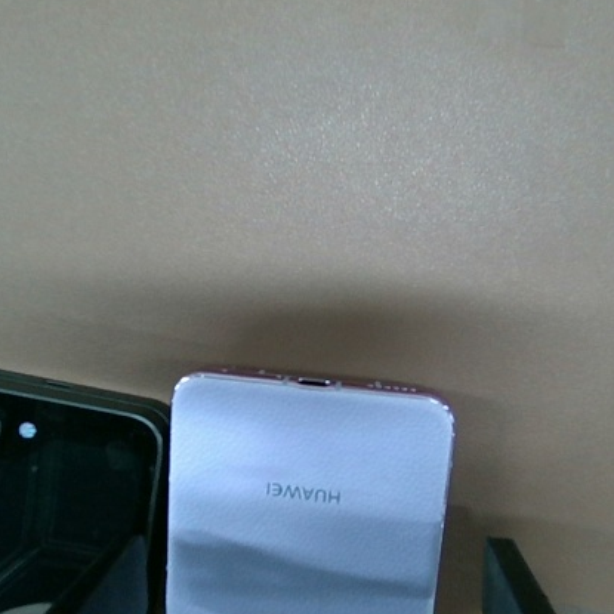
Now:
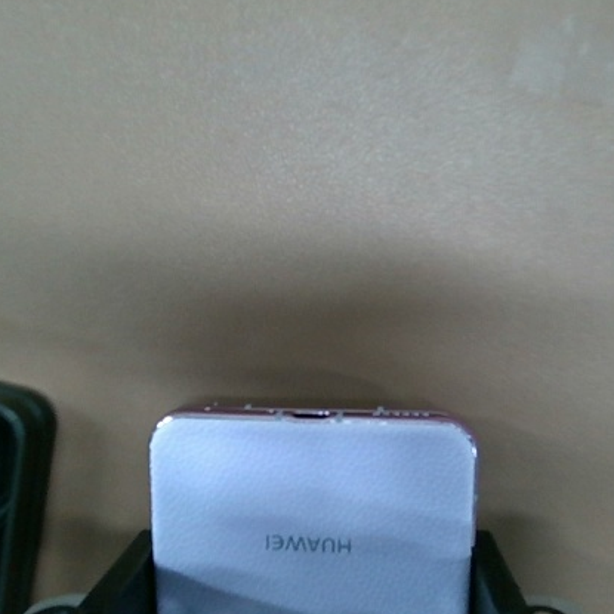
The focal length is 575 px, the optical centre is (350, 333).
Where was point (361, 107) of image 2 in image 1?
[342, 78]
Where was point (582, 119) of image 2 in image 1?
[546, 61]
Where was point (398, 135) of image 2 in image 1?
[379, 99]
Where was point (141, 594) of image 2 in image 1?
on the gripper
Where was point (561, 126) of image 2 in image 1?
[528, 70]
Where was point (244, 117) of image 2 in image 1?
[236, 102]
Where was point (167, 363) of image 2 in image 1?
[191, 343]
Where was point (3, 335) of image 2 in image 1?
[34, 338]
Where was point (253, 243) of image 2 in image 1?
[258, 218]
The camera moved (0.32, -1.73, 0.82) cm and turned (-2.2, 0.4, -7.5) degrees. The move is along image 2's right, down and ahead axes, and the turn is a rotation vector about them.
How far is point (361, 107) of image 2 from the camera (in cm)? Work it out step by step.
In image 1: (342, 78)
Lens distortion: small
Corrected for the turn = (342, 78) rotated by (2.2, -0.4, 7.5) degrees = (373, 52)
Parallax in y = 52 − 107 = -55 px
Pixels from centre = 52 − 333 = -281 px
Depth = (focal length × move down − pixels from centre × move ahead) / parallax = (575 × (-1.73) − (-281) × 0.82) / (-55) = (-994.75 − (-230.42)) / (-55) = -764.33 / (-55) = 13.9 cm
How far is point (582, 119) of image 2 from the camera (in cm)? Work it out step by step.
In image 1: (546, 61)
Lens distortion: small
Corrected for the turn = (546, 61) rotated by (2.2, -0.4, 7.5) degrees = (581, 63)
Parallax in y = 63 − 119 = -56 px
Pixels from centre = 63 − 333 = -270 px
Depth = (focal length × move down − pixels from centre × move ahead) / parallax = (575 × (-1.73) − (-270) × 0.82) / (-56) = (-994.75 − (-221.4)) / (-56) = -773.35 / (-56) = 13.8 cm
